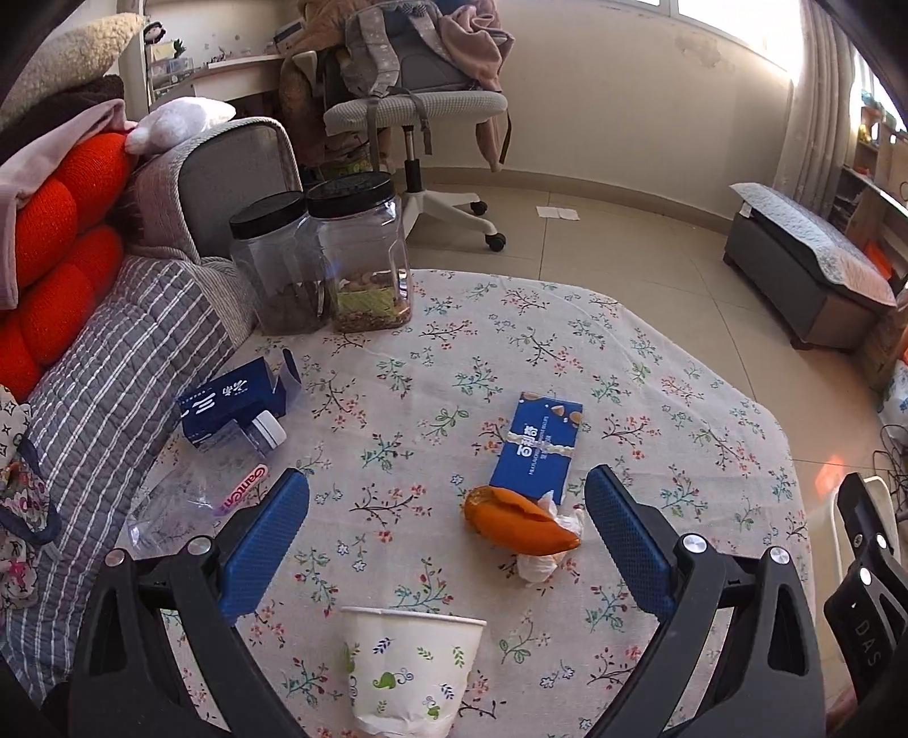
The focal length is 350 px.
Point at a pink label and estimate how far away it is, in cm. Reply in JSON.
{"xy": [260, 472], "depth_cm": 25.0}
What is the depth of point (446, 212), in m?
1.040
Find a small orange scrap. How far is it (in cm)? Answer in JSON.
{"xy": [503, 516], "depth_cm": 21.1}
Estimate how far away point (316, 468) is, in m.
0.276
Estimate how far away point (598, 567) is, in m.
0.205
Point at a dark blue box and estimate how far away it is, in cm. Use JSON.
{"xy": [531, 467], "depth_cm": 24.9}
